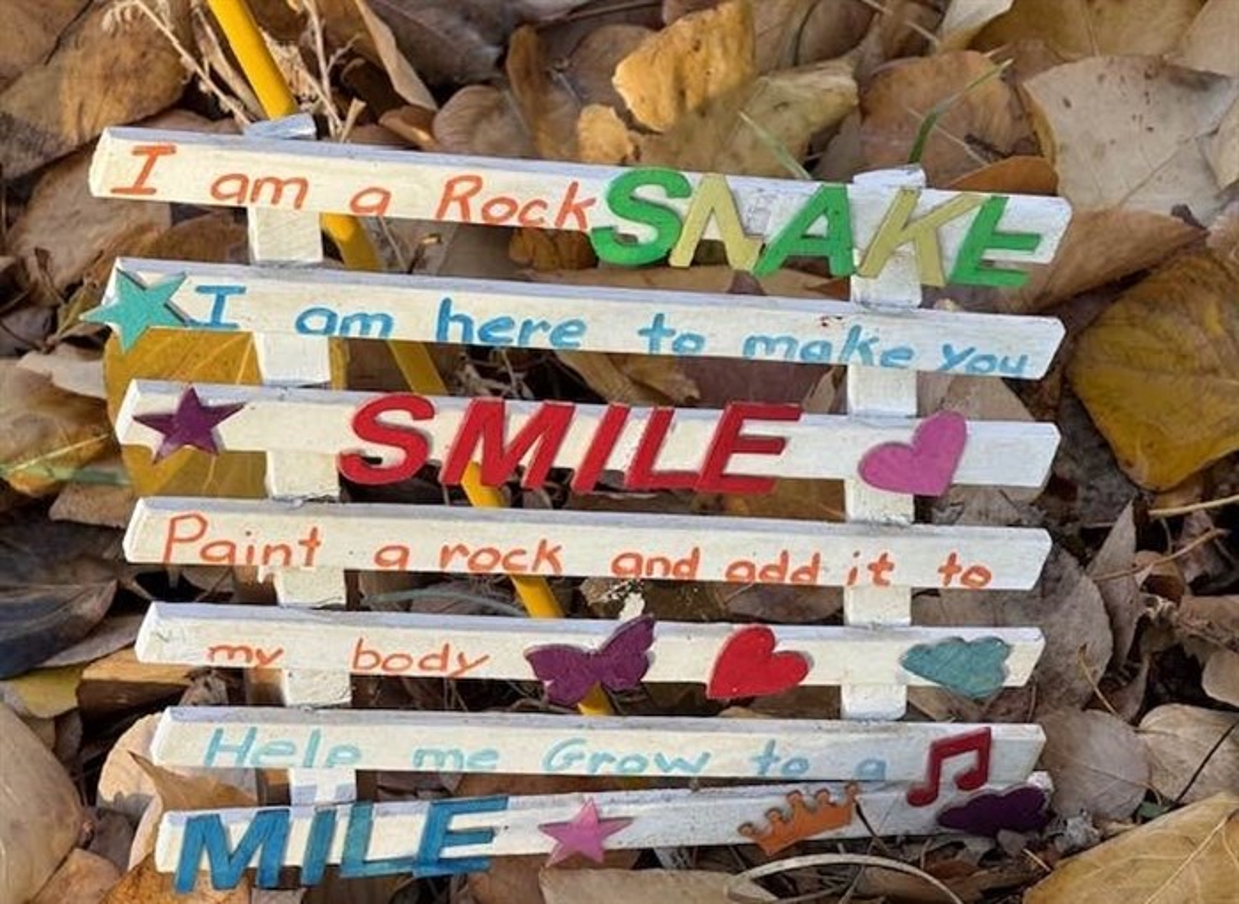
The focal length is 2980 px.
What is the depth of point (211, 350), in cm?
90.8
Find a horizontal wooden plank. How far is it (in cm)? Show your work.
Position in the image: (495, 192)
Edge pixels: (91, 163), (1062, 227)
Span in the image = sqrt((1062 - 91)^2 + (227 - 163)^2) = 973 px
Actual span ≈ 26.3 cm
Depth = focal length * actual span / span in the image = 2980 * 26.3 / 973 = 80.5 cm
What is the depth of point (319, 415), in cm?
82.8
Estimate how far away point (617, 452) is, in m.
0.84
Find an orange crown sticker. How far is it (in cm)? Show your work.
Position in the image: (803, 819)
Edge pixels: (748, 839), (858, 794)
Span in the image = sqrt((858 - 748)^2 + (839 - 794)^2) = 119 px
Actual span ≈ 3.6 cm
Depth = focal length * actual span / span in the image = 2980 * 3.6 / 119 = 90.2 cm
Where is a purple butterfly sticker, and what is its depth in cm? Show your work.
Position in the image: (594, 663)
Edge pixels: (539, 679), (653, 644)
Span in the image = sqrt((653 - 539)^2 + (679 - 644)^2) = 119 px
Actual span ≈ 3.5 cm
Depth = focal length * actual span / span in the image = 2980 * 3.5 / 119 = 87.6 cm
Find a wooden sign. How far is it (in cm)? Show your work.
Position in the image: (584, 543)
Edge pixels: (123, 436), (1044, 550)
Span in the image = sqrt((1044 - 123)^2 + (550 - 436)^2) = 928 px
Actual span ≈ 26.6 cm
Depth = focal length * actual span / span in the image = 2980 * 26.6 / 928 = 85.4 cm
